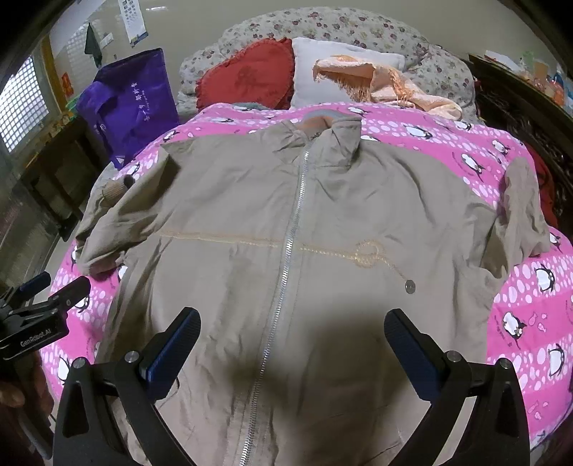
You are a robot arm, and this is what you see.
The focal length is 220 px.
[request] which one is more distant the point at [238, 346] or the point at [313, 199]
[reply] the point at [313, 199]
[request] which one is more distant the point at [142, 260] or the point at [198, 180]
[reply] the point at [198, 180]
[request] which one is more distant the point at [360, 419] or the point at [355, 141]
[reply] the point at [355, 141]
[request] In this picture, how far from the camera is the point at [340, 315]?
[reply] 189 millimetres
[request] What's the straight distance from the point at [142, 260] over to the point at [360, 419]?
[reply] 304 millimetres
[request] how far is the point at [340, 315] from the point at [198, 180] in real life
[reply] 251 millimetres
[request] How far do you reckon the point at [238, 346] is from the point at [313, 199]?
[reply] 174 millimetres
